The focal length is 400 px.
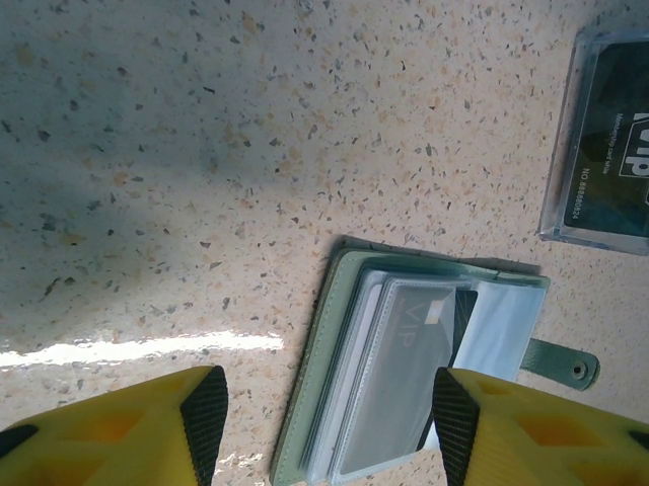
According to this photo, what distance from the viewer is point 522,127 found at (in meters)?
0.186

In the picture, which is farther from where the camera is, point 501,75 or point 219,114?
point 501,75

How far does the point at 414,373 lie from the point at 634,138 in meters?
0.155

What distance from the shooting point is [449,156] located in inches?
6.49

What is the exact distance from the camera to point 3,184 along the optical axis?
3.50 inches

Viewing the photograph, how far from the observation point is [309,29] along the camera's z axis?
11.7 centimetres

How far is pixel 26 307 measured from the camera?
9.9 centimetres

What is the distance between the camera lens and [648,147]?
0.185 m

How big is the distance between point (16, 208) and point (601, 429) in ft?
0.412

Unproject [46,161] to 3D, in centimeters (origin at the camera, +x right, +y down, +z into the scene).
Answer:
(-6.5, -1.9, 9.2)

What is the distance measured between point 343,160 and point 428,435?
5.72 inches

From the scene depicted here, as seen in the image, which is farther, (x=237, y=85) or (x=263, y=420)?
(x=263, y=420)

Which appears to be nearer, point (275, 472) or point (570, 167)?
point (275, 472)

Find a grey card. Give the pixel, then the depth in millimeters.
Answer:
[401, 385], 168 millimeters

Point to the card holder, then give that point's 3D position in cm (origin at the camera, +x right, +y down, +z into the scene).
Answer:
[497, 324], at (8.9, 4.2, 20.2)

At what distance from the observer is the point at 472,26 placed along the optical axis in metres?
0.150

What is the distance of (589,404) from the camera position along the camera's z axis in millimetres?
366

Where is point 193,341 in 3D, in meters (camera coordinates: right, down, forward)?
(-0.042, 0.032, 0.126)

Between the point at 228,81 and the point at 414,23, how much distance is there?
71 millimetres
